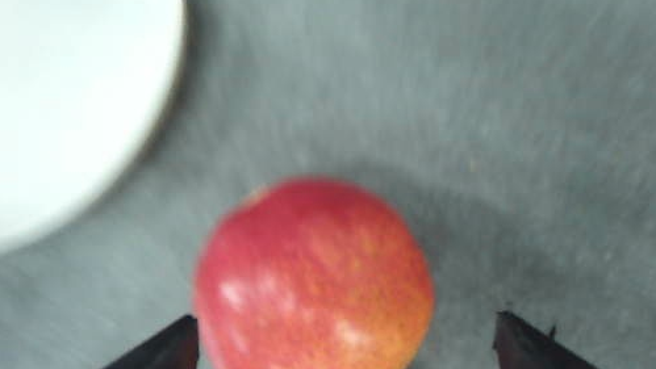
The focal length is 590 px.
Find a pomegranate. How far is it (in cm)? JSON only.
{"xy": [314, 298], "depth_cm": 16.3}
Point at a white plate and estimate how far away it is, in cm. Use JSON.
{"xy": [32, 50], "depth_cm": 29.3}
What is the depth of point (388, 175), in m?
0.240
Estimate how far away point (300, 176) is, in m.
0.249
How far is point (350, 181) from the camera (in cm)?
24.3
